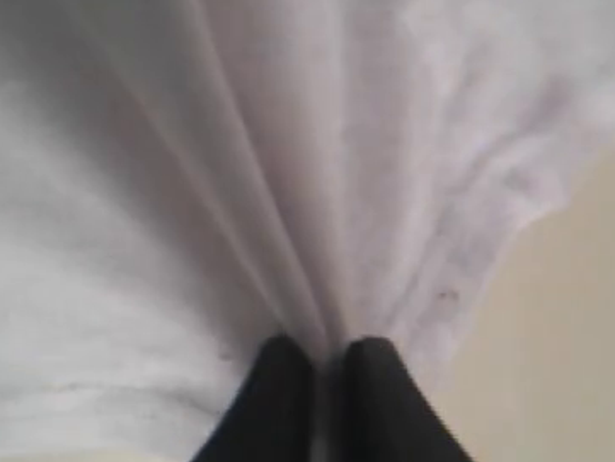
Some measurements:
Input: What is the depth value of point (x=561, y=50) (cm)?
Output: 18.2
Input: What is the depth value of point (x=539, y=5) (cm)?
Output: 17.4
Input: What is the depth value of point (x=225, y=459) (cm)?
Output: 8.6
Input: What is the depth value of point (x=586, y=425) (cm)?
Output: 24.9
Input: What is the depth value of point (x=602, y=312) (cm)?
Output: 23.3
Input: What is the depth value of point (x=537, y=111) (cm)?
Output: 18.8
